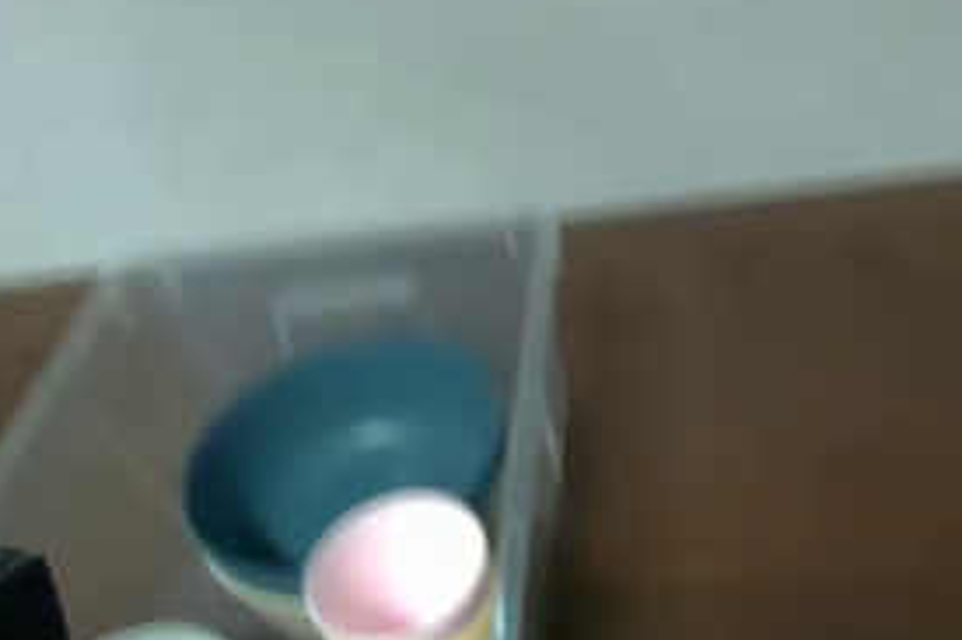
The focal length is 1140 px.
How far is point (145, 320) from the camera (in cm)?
66.0
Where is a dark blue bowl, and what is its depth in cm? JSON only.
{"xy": [372, 417], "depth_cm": 64.9}
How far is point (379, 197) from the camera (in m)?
0.897
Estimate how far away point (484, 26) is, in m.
0.802
